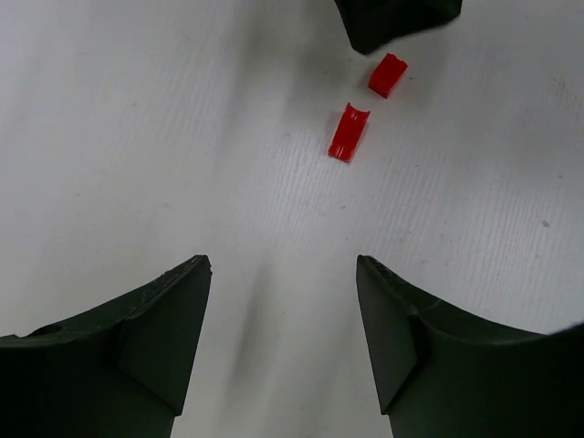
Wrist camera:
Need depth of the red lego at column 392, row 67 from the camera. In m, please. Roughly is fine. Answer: 0.23
